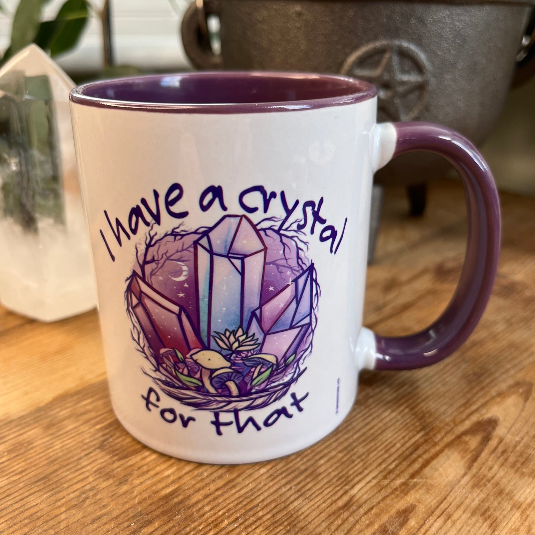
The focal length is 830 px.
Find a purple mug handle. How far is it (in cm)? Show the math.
Position in the image: (474, 255)
Edge pixels: (435, 362), (463, 137)
Size in the image = sqrt((463 - 435)**2 + (362 - 137)**2) = 227 px
True size ~ 6.6 cm
Depth = focal length * true size / size in the image = 830 * 6.6 / 227 = 24.1 cm
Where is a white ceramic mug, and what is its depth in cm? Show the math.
Position in the image: (250, 255)
Edge pixels: (240, 75), (263, 457)
Size in the image = sqrt((263 - 240)**2 + (457 - 75)**2) = 383 px
True size ~ 10.0 cm
Depth = focal length * true size / size in the image = 830 * 10.0 / 383 = 21.7 cm
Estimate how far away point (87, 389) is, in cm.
26.7
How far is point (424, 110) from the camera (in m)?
0.32
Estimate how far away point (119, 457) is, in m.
0.24
